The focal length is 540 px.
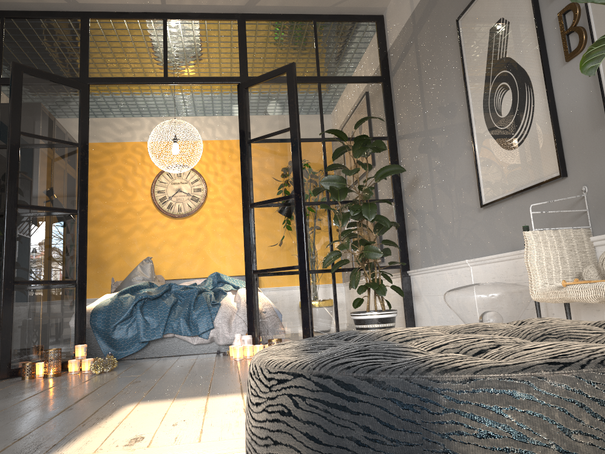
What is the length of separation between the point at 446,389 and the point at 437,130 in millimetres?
3554

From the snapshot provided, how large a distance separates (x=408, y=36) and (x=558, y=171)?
2.30 m

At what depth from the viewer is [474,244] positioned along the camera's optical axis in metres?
3.41

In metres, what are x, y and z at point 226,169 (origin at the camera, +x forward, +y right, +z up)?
(7.25, -1.04, 0.79)

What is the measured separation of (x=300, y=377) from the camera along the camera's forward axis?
2.14 ft

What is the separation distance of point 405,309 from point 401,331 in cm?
380

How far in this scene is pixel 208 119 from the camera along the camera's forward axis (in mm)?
7313

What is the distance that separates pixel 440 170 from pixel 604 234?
1.69m

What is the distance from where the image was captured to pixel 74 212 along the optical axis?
425 centimetres

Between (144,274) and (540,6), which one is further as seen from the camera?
(144,274)

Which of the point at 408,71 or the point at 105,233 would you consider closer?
the point at 408,71

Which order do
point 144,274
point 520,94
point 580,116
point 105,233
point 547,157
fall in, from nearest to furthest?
point 580,116
point 547,157
point 520,94
point 144,274
point 105,233

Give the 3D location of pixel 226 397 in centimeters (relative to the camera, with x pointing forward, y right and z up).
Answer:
(249, -35, -77)

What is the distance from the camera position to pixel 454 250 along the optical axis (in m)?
3.71

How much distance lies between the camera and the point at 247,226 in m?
4.49

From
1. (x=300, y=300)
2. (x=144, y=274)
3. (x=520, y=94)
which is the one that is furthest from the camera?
(x=144, y=274)

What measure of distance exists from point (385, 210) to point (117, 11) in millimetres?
2933

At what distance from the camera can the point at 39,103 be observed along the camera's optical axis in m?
4.12

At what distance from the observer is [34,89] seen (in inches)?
161

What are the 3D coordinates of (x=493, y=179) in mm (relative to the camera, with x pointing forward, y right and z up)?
(3078, 1098, 271)

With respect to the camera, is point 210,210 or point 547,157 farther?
point 210,210

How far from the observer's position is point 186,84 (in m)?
4.61

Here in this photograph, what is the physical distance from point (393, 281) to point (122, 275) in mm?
3807
